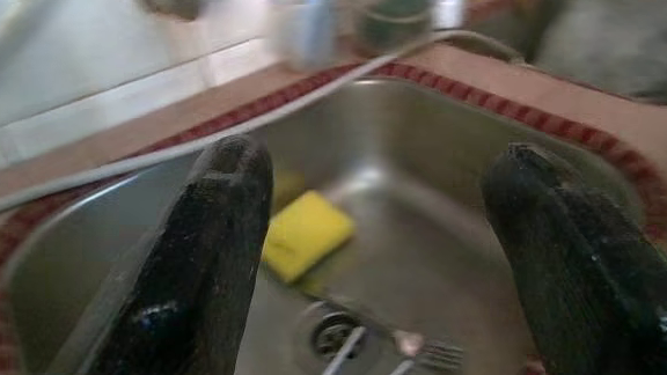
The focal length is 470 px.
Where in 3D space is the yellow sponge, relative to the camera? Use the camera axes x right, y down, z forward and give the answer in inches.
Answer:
(-1.5, 4.2, 19.4)
